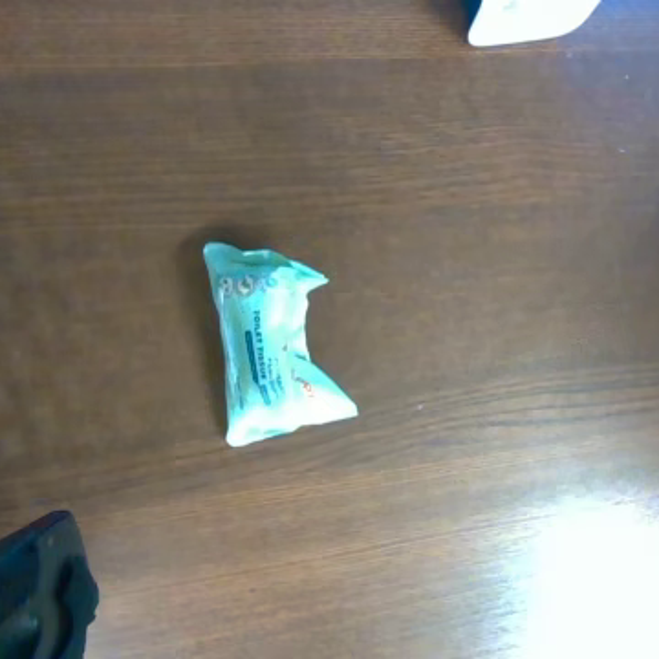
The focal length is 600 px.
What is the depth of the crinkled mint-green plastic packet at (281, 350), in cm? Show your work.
Actual size ~ 11.2 cm
Edge pixels: (269, 251), (292, 430)
Size in pixels = sqrt((292 - 269)**2 + (430 - 251)**2) = 180 px
Depth = focal length * actual size / size in pixels = 600 * 11.2 / 180 = 37.3 cm
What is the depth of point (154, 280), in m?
0.379
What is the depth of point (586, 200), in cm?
44.0
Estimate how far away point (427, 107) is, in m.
0.412
